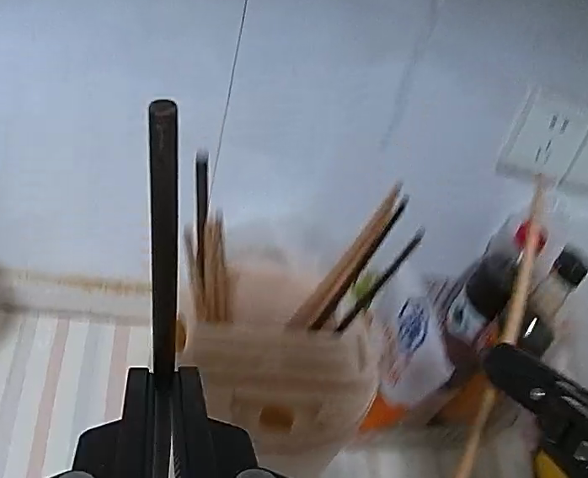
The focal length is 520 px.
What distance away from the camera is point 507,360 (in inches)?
9.68

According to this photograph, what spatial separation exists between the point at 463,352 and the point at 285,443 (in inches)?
10.27

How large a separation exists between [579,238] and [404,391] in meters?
0.30

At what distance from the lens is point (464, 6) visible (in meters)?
0.37

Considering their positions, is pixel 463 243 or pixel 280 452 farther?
pixel 463 243

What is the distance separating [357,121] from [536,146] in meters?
0.19

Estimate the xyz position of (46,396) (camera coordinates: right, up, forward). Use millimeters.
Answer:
(-239, -158, 456)

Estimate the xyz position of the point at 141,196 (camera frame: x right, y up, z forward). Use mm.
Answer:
(-134, 38, 447)

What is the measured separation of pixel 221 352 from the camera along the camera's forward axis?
30.7 centimetres

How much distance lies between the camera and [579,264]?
424 millimetres

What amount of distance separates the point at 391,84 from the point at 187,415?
36.0 cm

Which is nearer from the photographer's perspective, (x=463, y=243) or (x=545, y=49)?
(x=545, y=49)

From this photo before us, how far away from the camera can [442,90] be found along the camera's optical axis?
417 millimetres

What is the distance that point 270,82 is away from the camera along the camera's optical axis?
391mm

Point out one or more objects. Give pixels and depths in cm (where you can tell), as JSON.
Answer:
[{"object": "beige chopstick holder", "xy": [281, 374], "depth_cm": 30.9}, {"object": "dark chopstick", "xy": [161, 214]}]

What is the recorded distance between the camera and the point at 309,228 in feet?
1.64

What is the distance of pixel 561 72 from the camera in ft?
1.38

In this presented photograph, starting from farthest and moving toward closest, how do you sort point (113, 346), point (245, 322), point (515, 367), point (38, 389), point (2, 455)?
point (113, 346), point (38, 389), point (2, 455), point (245, 322), point (515, 367)
